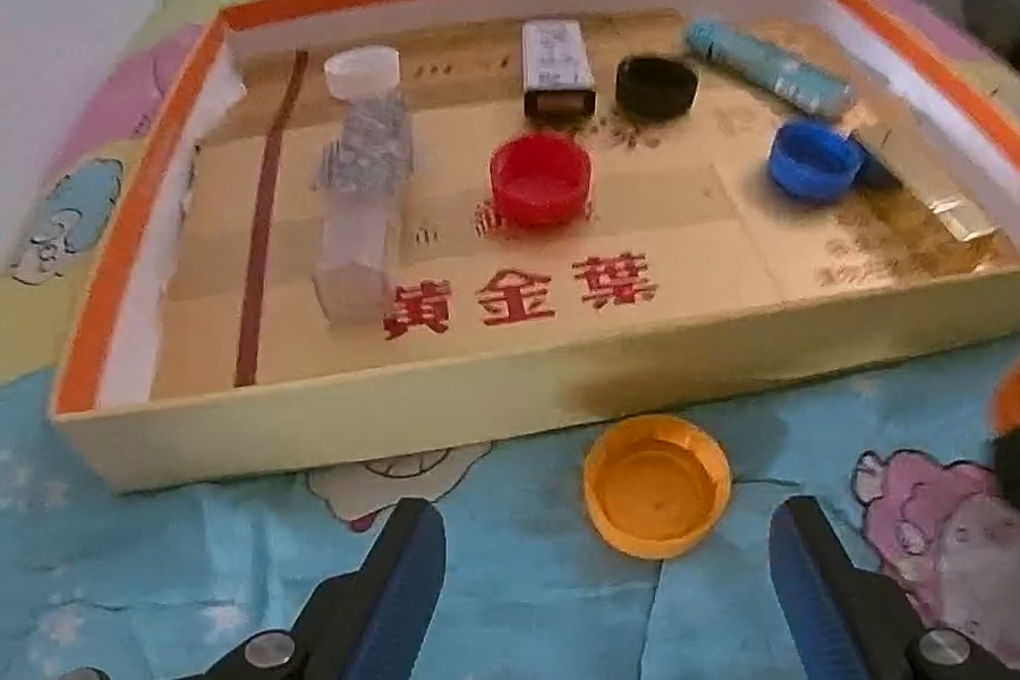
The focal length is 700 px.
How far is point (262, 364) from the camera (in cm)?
16.8
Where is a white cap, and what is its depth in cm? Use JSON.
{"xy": [363, 69], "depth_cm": 24.5}
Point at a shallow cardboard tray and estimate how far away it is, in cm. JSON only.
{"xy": [598, 379], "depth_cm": 14.9}
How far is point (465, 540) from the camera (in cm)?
14.0
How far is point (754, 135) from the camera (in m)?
0.244
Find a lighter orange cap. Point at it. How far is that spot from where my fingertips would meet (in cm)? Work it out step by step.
Where the fingertips would meet: pixel (610, 511), depth ≈ 13.1 cm
Lighter orange cap: pixel (655, 486), depth ≈ 14.8 cm
Ahead = object depth - fingertip depth = 14.8 - 13.1 = 1.7 cm
Right of the fingertips ≈ 1.0 cm
Down from the fingertips ≈ -0.1 cm
Total distance = √(ahead² + right² + down²) = √(1.7² + 1.0² + (-0.1)²) = 2.0 cm
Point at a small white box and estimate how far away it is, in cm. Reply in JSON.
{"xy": [559, 64], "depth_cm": 24.3}
